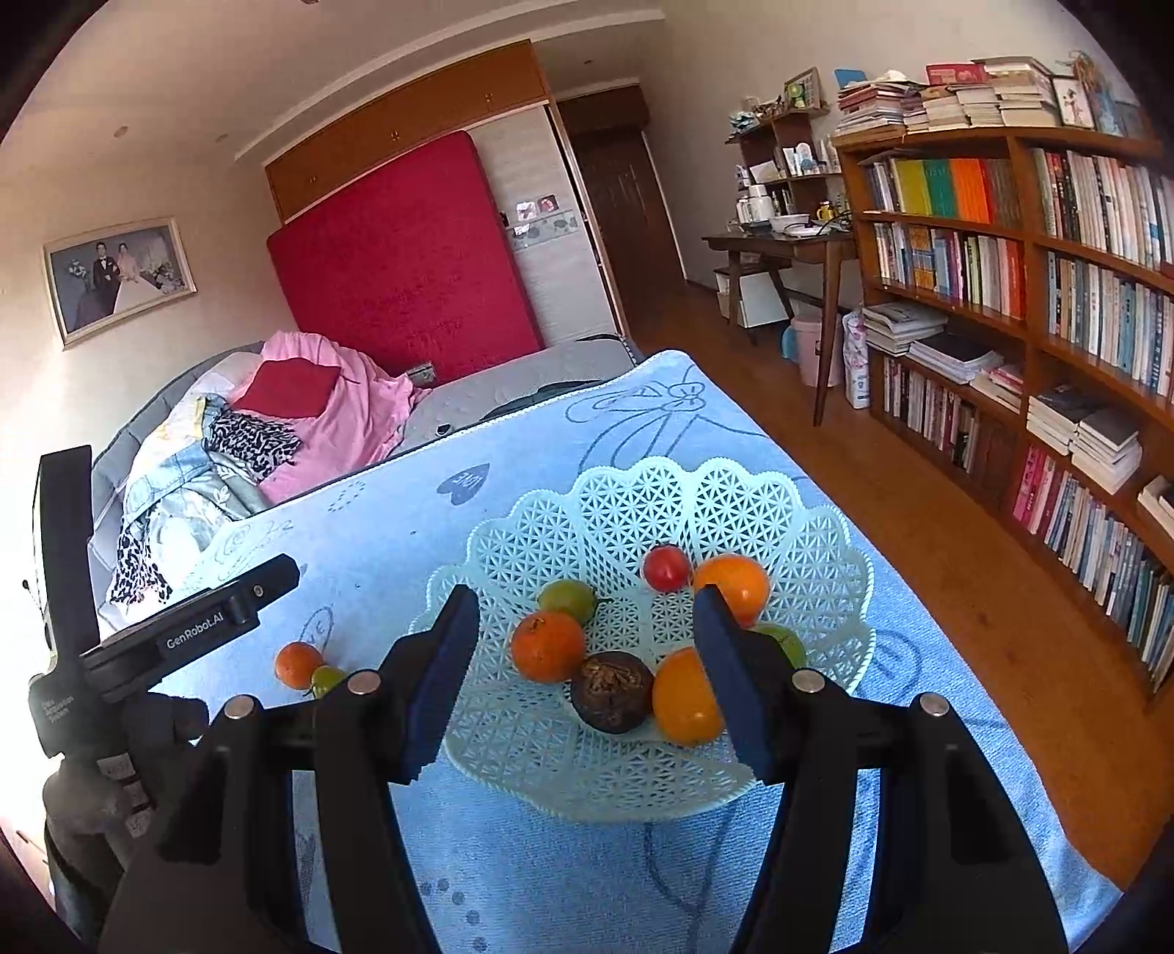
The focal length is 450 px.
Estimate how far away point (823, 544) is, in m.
0.20
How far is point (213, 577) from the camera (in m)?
0.46
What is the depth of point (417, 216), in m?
2.60
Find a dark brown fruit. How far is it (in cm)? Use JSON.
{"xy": [611, 692], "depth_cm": 18.5}
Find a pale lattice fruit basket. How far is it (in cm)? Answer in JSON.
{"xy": [734, 507], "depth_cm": 25.9}
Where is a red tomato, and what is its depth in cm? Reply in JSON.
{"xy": [666, 567], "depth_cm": 25.2}
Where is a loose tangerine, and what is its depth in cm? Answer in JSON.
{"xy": [298, 663], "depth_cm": 26.6}
